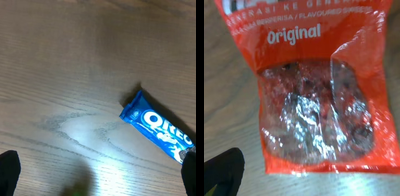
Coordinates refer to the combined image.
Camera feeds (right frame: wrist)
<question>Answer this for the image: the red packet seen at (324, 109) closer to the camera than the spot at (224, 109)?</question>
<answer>Yes.</answer>
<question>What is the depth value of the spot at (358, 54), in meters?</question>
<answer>About 0.099 m.</answer>
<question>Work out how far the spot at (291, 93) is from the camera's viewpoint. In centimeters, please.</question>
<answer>The camera is 11.1 cm from the spot at (291, 93).</answer>
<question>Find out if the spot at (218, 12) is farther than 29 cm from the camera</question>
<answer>No.</answer>
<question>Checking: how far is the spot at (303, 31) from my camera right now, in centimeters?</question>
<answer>About 9.6 cm.</answer>
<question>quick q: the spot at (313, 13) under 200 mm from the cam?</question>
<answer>Yes.</answer>
